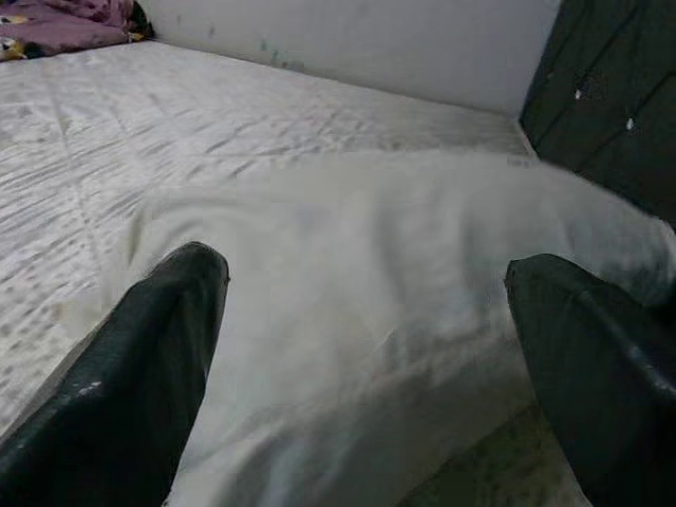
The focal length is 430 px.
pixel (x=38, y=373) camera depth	344 millimetres
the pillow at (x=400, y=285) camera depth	252 millimetres
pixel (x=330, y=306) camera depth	229 millimetres
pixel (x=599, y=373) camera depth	70 millimetres
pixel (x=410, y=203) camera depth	318 millimetres
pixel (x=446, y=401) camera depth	225 millimetres
